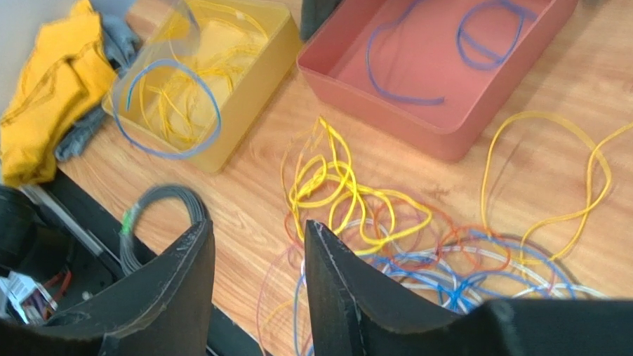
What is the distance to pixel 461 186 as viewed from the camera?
16.50 inches

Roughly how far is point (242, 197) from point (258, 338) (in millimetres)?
150

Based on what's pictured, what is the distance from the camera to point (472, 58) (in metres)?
0.470

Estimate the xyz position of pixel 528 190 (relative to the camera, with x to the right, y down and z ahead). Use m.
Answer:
(0.174, 0.011, 0.401)

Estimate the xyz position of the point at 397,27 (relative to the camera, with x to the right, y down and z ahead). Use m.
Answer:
(0.088, -0.167, 0.518)

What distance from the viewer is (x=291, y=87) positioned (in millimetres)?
534

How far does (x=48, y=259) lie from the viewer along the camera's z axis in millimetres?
483

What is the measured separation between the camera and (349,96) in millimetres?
443

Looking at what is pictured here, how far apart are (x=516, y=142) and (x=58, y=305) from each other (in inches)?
20.37

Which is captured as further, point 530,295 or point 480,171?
point 480,171

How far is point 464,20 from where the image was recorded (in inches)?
19.37

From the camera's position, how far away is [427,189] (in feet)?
1.405

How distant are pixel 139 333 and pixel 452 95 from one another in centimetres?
44.1

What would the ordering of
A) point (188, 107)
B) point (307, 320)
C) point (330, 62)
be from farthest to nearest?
1. point (188, 107)
2. point (330, 62)
3. point (307, 320)

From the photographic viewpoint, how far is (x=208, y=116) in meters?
0.556

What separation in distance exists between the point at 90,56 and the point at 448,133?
480mm

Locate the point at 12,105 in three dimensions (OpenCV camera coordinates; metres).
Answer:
(-0.484, -0.116, 0.662)

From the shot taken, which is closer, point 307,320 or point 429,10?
point 307,320

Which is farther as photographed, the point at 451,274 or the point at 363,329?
the point at 451,274

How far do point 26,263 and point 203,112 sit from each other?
270 mm

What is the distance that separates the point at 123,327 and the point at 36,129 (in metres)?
0.654

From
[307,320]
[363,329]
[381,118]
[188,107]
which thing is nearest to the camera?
[363,329]

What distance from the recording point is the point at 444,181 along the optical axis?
426 millimetres
